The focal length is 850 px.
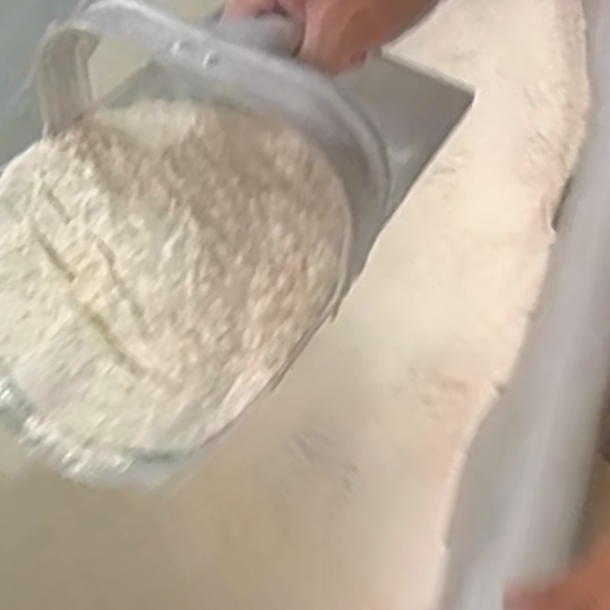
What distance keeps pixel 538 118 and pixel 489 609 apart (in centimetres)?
49.4

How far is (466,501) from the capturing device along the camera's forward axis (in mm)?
738

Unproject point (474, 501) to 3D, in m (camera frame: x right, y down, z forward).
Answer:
(0.135, 0.157, 0.718)

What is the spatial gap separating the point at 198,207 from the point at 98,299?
63 millimetres

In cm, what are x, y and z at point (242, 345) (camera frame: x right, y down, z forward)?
(-2.7, 1.7, 36.1)

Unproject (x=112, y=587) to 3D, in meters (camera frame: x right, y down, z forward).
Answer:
(-0.174, 0.251, 0.773)

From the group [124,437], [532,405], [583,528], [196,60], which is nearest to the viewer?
[196,60]

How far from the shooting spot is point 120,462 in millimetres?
371

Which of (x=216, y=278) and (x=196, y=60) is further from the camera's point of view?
(x=216, y=278)

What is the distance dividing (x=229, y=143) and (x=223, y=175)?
0.03m

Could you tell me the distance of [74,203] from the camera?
1.233ft

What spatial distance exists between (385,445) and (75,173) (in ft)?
1.82

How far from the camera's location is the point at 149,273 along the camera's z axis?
0.36m

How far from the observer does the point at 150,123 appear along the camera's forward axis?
42.8 centimetres

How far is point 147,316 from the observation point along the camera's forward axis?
1.189ft

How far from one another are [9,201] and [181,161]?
0.272 ft

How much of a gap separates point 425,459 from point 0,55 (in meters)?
0.56

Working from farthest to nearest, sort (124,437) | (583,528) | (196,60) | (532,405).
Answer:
1. (532,405)
2. (583,528)
3. (124,437)
4. (196,60)

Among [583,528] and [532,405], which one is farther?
[532,405]

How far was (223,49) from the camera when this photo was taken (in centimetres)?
33.2

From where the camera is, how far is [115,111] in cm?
43.4

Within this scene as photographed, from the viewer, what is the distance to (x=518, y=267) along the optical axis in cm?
83.6

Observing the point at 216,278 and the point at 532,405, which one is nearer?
the point at 216,278
